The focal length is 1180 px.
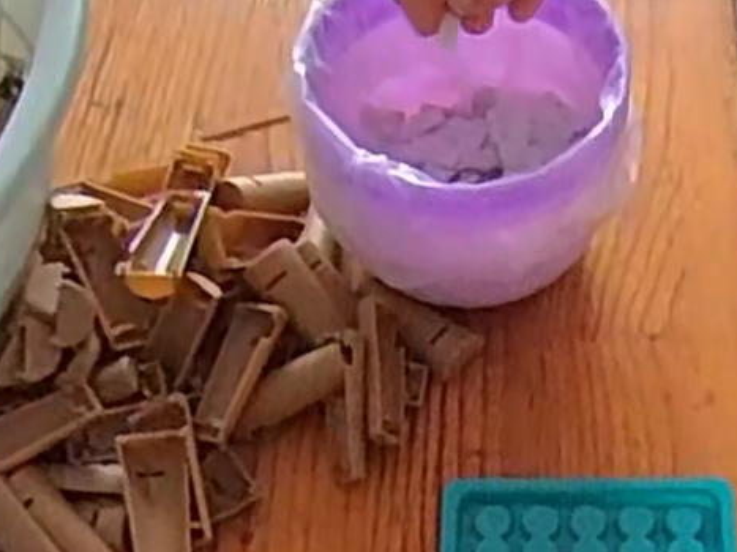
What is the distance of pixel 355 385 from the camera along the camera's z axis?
39.1cm

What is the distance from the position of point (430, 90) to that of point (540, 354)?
115 millimetres

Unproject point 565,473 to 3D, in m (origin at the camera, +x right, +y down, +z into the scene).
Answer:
(0.067, 0.067, 0.395)

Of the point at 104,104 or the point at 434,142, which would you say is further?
the point at 104,104

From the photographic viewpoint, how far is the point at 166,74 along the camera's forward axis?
1.705 ft

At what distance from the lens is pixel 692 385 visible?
1.329ft

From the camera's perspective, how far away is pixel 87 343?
1.320 ft

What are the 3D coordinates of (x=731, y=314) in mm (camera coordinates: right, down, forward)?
(132, 14, 421)

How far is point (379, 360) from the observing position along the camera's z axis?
1.317 feet

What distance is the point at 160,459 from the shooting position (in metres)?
0.390

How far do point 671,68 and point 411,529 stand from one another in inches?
8.80

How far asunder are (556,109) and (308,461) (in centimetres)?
15.6

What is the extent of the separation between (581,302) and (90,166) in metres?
0.204

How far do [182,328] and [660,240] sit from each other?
0.181m

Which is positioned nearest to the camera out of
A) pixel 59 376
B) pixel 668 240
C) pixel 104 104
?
pixel 59 376

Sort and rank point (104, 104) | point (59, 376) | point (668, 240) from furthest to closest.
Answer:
point (104, 104), point (668, 240), point (59, 376)

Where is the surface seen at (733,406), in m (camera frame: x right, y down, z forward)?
(0.126, 0.045, 0.398)

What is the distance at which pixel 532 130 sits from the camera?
433 mm

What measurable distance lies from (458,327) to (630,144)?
0.290ft

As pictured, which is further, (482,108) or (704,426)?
(482,108)

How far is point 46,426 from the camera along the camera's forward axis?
386mm

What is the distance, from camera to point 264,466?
405 millimetres

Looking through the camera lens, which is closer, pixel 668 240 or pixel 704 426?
pixel 704 426
